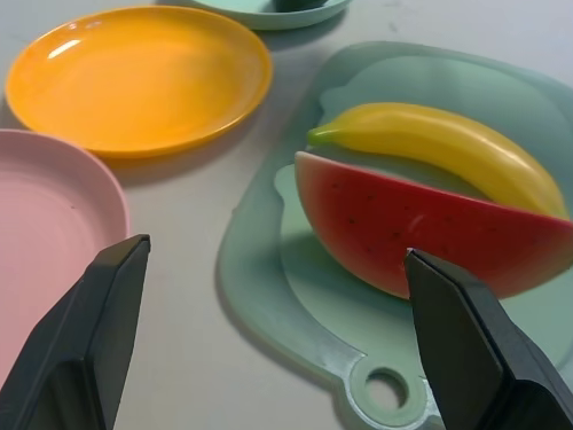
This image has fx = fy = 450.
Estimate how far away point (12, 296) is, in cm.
23.6
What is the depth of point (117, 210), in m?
0.25
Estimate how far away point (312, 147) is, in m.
0.31
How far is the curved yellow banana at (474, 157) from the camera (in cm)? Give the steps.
Real size ≈ 13.6 cm
Edge pixels: (339, 116), (555, 182)
Size in the image = √((555 − 339)² + (182 − 116)²) = 226 px
Depth = focal length × real size ÷ size in the image = 450 × 13.6 ÷ 226 = 27.1 cm
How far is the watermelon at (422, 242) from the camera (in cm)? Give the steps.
Real size ≈ 11.1 cm
Edge pixels: (305, 212), (553, 276)
Size in the image = √((553 − 305)² + (276 − 212)²) = 256 px
Depth = focal length × real size ÷ size in the image = 450 × 11.1 ÷ 256 = 19.5 cm
